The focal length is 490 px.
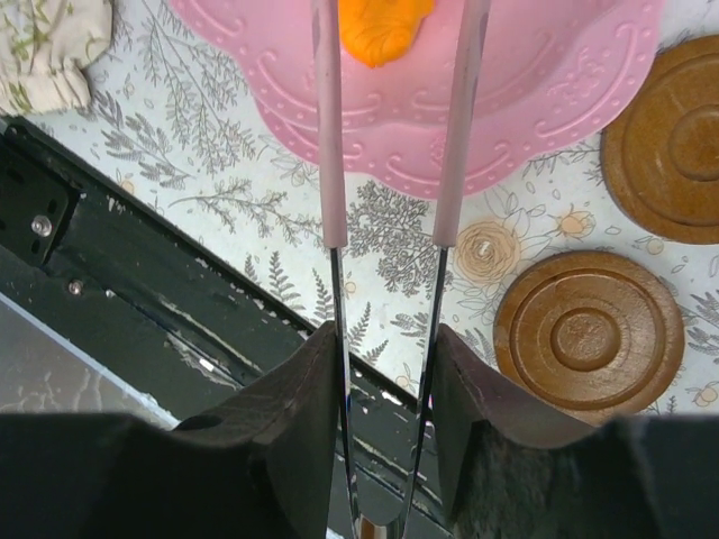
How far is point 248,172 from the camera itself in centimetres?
32.7

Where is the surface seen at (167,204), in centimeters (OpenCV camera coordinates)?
(-13.3, -4.5, 34.6)

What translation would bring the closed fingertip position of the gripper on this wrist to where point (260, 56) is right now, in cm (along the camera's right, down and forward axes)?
(-4.9, -10.7, 5.3)

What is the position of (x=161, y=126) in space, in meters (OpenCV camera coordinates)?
(-0.133, -0.097, 0.336)

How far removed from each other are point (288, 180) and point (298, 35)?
5.07 inches

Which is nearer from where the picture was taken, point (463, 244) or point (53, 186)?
point (463, 244)

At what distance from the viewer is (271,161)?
1.054 ft

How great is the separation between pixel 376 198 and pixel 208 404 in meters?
0.20

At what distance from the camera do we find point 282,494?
0.209ft

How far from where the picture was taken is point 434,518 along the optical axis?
33.9 centimetres

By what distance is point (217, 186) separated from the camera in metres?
0.33

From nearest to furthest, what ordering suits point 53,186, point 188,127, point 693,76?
1. point 693,76
2. point 188,127
3. point 53,186

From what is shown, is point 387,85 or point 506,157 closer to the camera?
point 387,85

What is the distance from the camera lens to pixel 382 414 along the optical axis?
0.34 m

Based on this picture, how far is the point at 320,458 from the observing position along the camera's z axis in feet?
0.32

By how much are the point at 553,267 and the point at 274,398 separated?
0.23m

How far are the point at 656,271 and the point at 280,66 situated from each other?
0.24 m

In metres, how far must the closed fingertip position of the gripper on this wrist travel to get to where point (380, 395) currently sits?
0.20

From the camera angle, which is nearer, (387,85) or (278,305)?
(387,85)

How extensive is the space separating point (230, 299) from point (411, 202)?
145mm

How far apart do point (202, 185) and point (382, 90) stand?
18.7 centimetres

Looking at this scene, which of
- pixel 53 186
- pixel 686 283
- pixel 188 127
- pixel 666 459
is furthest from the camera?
pixel 53 186

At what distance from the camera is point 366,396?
0.34 metres

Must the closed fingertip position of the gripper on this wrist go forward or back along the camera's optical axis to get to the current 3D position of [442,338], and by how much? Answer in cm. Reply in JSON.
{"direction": "back", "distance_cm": 2.2}

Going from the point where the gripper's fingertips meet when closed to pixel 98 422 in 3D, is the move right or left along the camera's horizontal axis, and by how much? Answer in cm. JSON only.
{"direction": "left", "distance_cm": 2.7}

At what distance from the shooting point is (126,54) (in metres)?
0.33

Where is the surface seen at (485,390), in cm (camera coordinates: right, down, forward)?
(2.4, 2.3, 9.0)
